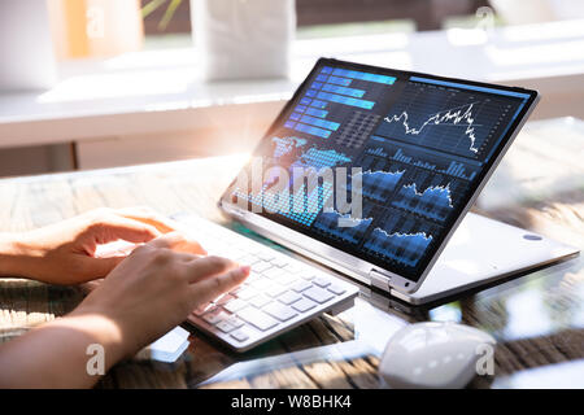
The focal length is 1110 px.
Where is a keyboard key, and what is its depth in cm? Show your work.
Pixel: (257, 318)
Opposite edges: (239, 311), (277, 324)
Size in pixels = √((277 - 239)² + (324 - 311)²) = 40 px
Real size ≈ 3.6 cm
Depth = focal length × real size / size in pixels = 1110 × 3.6 / 40 = 99.9 cm
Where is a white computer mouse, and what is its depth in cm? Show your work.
Pixel: (434, 355)
Opposite edges: (379, 366), (495, 344)
Size in pixels = √((495 - 379)² + (366 - 344)²) = 118 px
Real size ≈ 9.5 cm
Depth = focal length × real size / size in pixels = 1110 × 9.5 / 118 = 89.4 cm
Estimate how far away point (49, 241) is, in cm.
114.5
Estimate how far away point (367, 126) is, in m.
1.18
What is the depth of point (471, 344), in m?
0.91
